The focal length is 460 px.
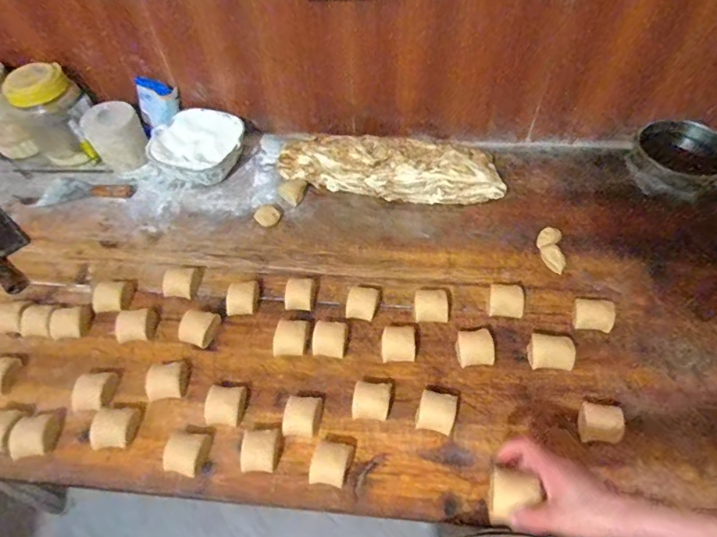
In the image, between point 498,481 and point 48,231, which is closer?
point 498,481

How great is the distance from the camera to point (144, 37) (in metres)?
0.92

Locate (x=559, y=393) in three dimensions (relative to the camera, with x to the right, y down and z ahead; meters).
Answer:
(0.316, 0.197, 0.728)

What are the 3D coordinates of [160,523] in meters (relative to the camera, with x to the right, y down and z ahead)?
(-0.526, 0.677, 1.231)

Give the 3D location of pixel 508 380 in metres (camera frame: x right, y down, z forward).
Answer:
(0.238, 0.178, 0.737)

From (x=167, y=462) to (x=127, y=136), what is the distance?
0.67 meters

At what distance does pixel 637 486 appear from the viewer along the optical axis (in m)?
0.65

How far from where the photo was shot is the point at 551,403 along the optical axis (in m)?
0.72

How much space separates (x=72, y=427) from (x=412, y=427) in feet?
1.68

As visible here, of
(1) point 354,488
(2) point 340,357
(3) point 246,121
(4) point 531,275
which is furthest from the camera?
(3) point 246,121

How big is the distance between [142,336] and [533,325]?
0.66 meters

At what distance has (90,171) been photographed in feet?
3.32

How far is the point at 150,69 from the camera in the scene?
0.97 meters

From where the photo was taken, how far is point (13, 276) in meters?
0.85

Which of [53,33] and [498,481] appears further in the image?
[53,33]

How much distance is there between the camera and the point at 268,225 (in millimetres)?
927

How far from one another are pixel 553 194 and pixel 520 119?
204mm

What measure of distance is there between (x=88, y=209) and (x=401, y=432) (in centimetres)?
76.9

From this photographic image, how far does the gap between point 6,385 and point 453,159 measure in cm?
86.5

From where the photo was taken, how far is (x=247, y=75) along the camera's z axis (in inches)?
38.69

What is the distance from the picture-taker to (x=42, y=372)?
746mm

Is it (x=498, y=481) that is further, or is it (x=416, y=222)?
(x=416, y=222)

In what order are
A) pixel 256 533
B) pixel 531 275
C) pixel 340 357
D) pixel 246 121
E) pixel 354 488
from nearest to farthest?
pixel 354 488 → pixel 340 357 → pixel 531 275 → pixel 246 121 → pixel 256 533
